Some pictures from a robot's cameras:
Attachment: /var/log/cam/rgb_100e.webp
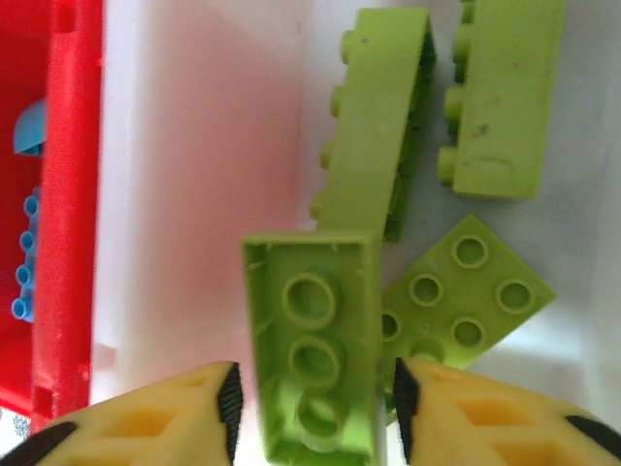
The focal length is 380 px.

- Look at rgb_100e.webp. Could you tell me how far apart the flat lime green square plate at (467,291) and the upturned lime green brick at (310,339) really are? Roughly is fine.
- approximately 47 mm
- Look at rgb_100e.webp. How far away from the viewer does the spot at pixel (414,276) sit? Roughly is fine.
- approximately 111 mm
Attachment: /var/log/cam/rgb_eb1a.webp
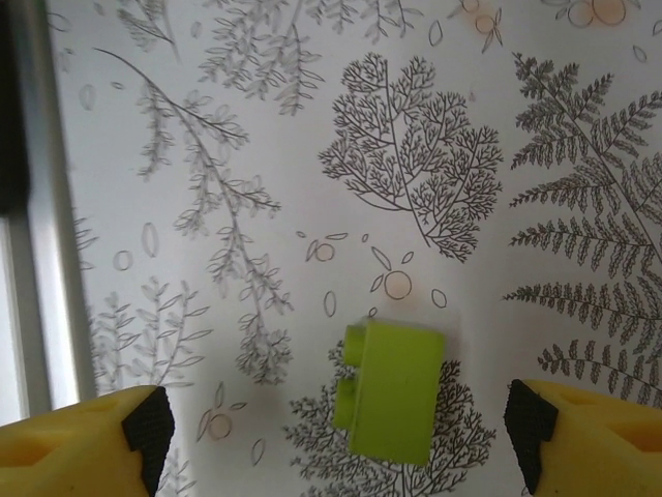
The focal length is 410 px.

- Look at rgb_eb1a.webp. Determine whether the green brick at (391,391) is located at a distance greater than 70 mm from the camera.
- yes
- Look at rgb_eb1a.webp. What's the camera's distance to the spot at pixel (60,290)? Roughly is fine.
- approximately 133 mm
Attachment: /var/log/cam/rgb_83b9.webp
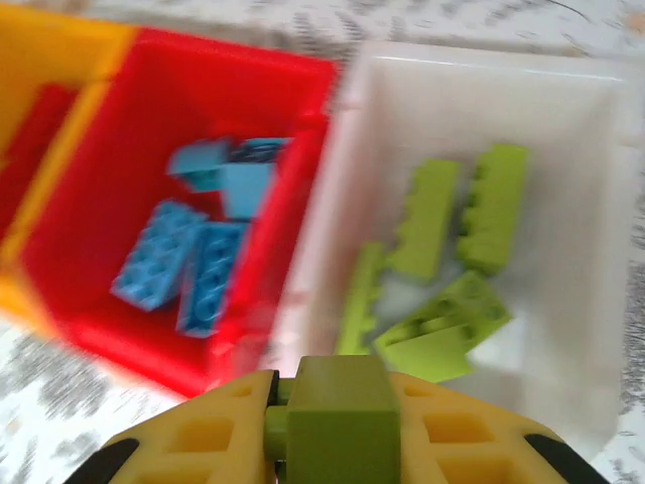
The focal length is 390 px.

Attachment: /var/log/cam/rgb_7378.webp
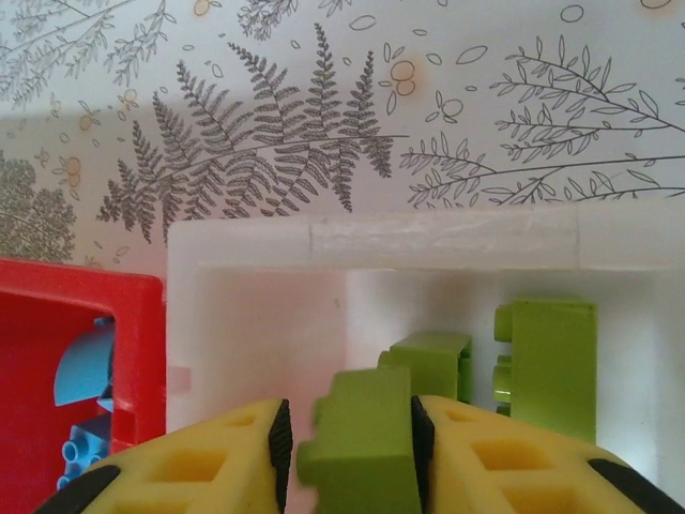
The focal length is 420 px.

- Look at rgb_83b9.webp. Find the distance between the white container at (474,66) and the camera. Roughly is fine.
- approximately 169 mm
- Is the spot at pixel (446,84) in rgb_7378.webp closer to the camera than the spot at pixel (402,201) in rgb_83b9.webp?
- yes
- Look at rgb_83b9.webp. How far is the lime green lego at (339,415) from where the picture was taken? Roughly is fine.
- approximately 59 mm
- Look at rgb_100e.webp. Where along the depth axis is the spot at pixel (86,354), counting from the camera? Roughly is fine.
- approximately 90 mm
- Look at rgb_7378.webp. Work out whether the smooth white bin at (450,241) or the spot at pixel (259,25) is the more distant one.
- the spot at pixel (259,25)
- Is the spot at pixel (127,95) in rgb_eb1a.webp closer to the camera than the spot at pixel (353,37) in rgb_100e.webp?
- no
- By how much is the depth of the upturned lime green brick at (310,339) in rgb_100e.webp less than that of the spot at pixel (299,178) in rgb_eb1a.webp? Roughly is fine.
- 46 mm
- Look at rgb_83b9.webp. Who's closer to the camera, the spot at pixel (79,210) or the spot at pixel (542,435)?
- the spot at pixel (542,435)
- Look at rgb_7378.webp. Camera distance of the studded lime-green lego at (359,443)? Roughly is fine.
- approximately 79 mm
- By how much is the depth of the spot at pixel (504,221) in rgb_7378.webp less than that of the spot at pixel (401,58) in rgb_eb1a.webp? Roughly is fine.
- 73 mm
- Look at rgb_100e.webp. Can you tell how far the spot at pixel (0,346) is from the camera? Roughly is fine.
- approximately 172 mm
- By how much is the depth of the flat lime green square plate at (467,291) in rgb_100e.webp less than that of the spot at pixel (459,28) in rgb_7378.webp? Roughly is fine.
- 40 mm
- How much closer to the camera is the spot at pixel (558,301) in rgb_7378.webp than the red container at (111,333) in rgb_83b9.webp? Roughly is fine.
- 104 mm
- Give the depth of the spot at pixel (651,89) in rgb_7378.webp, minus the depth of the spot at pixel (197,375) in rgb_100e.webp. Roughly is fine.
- 43 mm
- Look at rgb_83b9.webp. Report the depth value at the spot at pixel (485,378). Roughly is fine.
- approximately 205 mm
